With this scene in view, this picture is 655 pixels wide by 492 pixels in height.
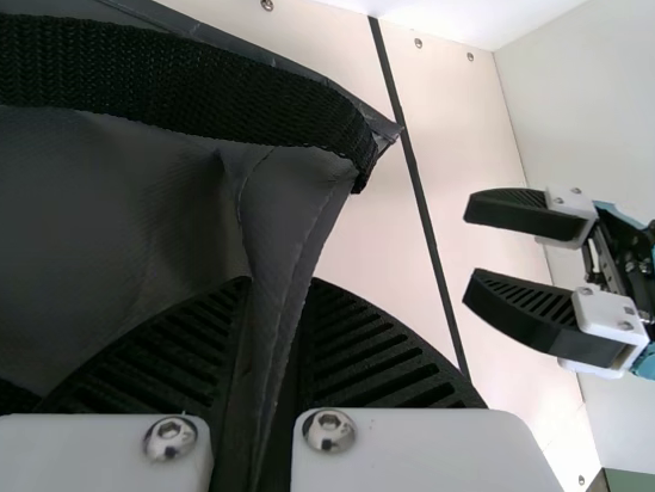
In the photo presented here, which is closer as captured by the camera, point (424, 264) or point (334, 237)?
point (334, 237)

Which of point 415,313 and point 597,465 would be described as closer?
point 415,313

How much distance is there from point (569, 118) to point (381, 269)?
1.436ft

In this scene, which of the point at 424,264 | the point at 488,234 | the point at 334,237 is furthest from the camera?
the point at 488,234

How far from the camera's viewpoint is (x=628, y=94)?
65.6cm

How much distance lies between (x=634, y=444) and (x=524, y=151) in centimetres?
46.8

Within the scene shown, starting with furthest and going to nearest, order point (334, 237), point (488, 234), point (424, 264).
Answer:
point (488, 234) > point (424, 264) > point (334, 237)

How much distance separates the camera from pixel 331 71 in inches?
19.69

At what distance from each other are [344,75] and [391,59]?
10.1 cm

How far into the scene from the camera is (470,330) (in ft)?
1.872

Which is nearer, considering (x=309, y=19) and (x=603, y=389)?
(x=309, y=19)

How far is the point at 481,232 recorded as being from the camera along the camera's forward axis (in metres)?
0.638

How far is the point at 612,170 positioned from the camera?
0.678 meters

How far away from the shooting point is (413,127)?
0.580 meters

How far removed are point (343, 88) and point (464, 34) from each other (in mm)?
294

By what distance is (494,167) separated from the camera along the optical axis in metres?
0.702

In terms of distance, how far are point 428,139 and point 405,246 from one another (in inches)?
6.40

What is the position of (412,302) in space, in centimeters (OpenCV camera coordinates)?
(9.2, 6.2, 51.0)

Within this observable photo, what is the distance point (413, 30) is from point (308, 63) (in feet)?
0.737

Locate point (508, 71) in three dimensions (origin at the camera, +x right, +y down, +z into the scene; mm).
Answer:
(295, -284, 767)

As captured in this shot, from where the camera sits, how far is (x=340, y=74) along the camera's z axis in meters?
0.510

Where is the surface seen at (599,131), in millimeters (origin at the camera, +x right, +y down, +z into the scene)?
(393, -165, 684)

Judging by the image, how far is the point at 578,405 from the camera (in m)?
0.720
